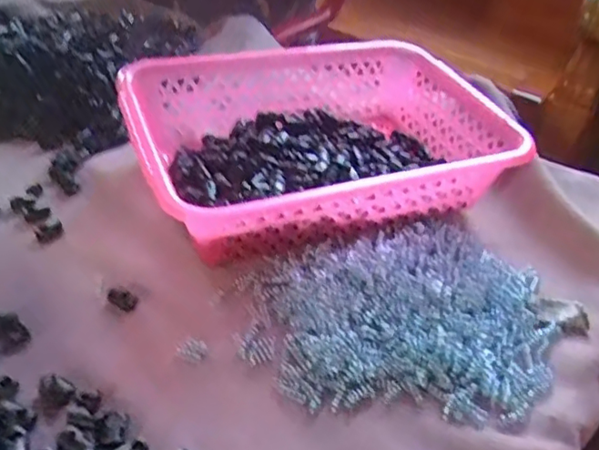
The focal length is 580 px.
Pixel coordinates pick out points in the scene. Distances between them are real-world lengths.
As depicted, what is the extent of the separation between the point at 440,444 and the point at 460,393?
0.037 meters

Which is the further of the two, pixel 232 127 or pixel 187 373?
pixel 232 127

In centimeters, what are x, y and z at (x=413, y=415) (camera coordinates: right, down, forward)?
(6.9, 11.5, 35.1)

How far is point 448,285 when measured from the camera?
41.7 centimetres

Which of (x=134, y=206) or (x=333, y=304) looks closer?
(x=333, y=304)

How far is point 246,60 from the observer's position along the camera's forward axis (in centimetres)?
54.0

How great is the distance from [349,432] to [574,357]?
17.6 centimetres

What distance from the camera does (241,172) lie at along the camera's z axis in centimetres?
45.4

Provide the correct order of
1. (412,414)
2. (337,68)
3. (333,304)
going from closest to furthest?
(412,414)
(333,304)
(337,68)

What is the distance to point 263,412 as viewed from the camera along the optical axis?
0.343 m

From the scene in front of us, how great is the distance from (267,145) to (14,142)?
241mm

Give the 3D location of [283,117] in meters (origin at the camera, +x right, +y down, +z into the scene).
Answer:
(-0.015, -0.104, 0.561)

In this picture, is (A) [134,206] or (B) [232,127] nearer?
(A) [134,206]

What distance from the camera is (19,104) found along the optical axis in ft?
1.806

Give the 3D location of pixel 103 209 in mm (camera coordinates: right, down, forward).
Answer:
(-158, -13, 469)

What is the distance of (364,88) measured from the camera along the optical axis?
2.020ft

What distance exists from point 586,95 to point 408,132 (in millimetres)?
872

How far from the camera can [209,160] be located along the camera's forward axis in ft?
1.559

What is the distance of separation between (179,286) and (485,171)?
250 mm

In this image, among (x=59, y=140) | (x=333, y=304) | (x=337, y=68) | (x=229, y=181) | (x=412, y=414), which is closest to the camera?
(x=412, y=414)

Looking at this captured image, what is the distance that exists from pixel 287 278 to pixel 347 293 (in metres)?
0.047

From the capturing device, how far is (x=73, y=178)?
498mm

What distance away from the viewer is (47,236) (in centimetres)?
44.4
